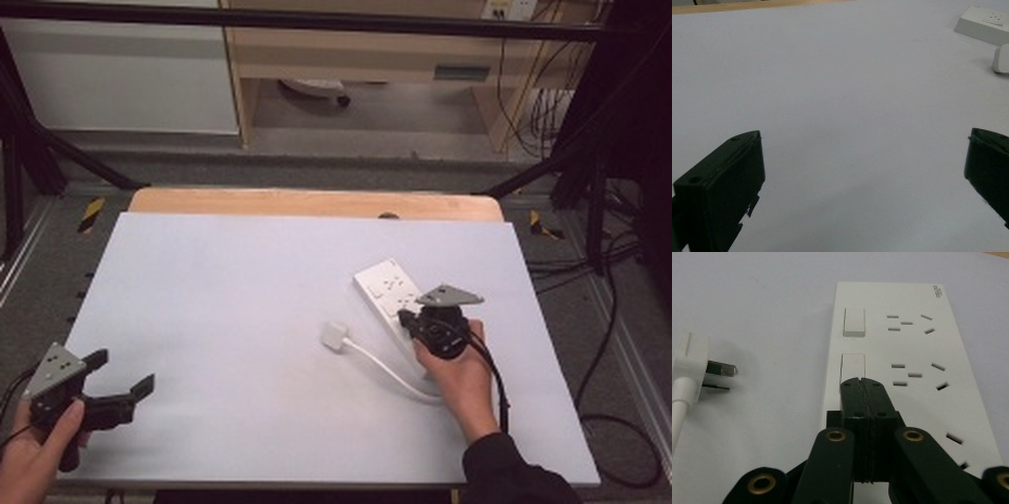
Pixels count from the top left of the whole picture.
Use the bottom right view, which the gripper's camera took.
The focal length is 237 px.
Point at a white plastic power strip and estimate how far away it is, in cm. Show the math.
Location: (897, 355)
Edge pixels: (828, 366), (975, 382)
Size in the image = √((975 - 828)² + (382 - 366)²) = 148 px
Actual size ≈ 8.3 cm
Depth = focal length · actual size / size in the image = 237 · 8.3 / 148 = 13.3 cm
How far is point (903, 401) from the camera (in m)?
0.124
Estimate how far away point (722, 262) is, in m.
0.254
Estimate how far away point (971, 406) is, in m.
0.122
